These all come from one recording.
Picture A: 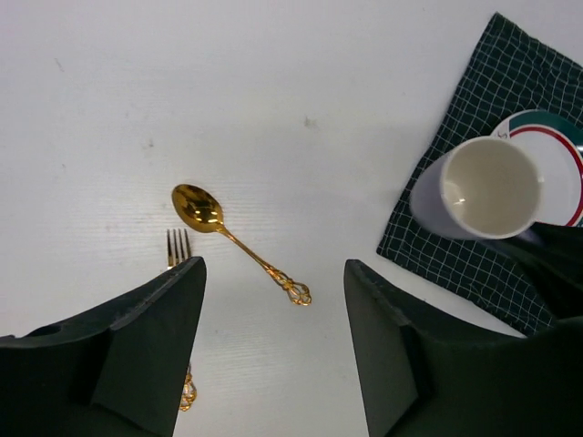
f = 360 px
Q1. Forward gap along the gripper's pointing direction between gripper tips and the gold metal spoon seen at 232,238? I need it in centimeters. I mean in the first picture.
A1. 16.8

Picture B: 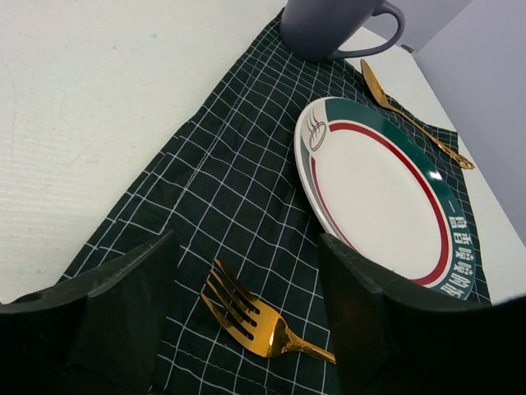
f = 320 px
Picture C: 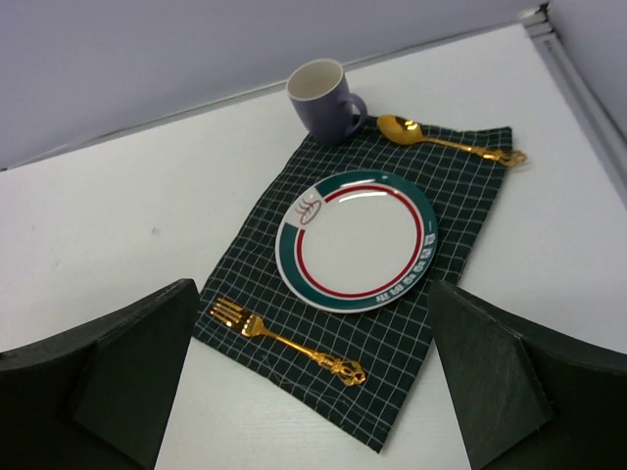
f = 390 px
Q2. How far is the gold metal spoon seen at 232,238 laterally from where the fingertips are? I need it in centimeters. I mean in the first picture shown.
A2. left by 6.0

